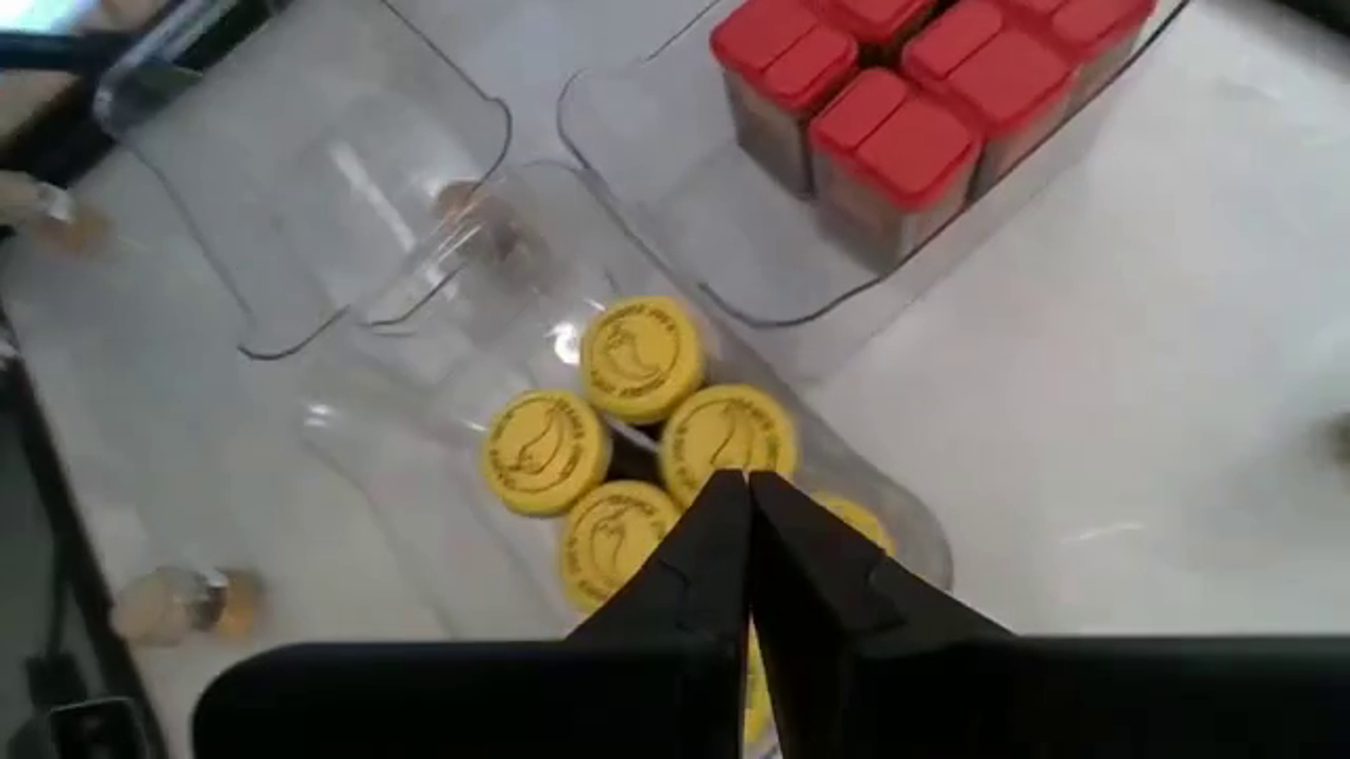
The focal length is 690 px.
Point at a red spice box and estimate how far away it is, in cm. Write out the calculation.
Pixel: (893, 144)
Opposite edges: (813, 120), (956, 210)
Size in pixels = sqrt((956 - 813)**2 + (210 - 120)**2) = 169 px
Real size ~ 7.5 cm
Depth = focal length * real size / size in pixels = 690 * 7.5 / 169 = 30.6 cm
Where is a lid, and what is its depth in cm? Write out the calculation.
Pixel: (640, 340)
Opposite edges: (642, 298), (642, 422)
Size in pixels = 422 - 298 = 124 px
Real size ~ 5.0 cm
Depth = focal length * real size / size in pixels = 690 * 5.0 / 124 = 27.8 cm
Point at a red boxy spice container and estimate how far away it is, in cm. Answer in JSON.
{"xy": [785, 53], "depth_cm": 32.0}
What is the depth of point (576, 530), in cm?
25.2
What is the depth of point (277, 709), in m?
0.035
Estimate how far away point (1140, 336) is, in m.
0.332
